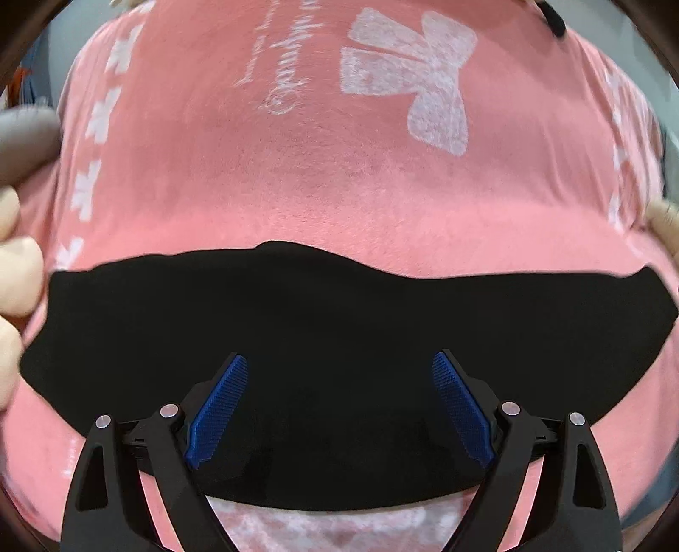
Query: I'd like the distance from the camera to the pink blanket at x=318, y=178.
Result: about 0.347 meters
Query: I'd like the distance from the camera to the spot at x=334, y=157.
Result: about 0.338 meters
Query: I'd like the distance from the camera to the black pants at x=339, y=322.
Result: about 0.206 meters
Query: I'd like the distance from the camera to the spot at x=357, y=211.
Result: about 0.350 meters
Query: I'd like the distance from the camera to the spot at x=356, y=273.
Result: about 0.235 meters
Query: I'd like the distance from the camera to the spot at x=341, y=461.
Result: about 0.132 meters
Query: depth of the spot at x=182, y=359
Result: about 0.172 meters
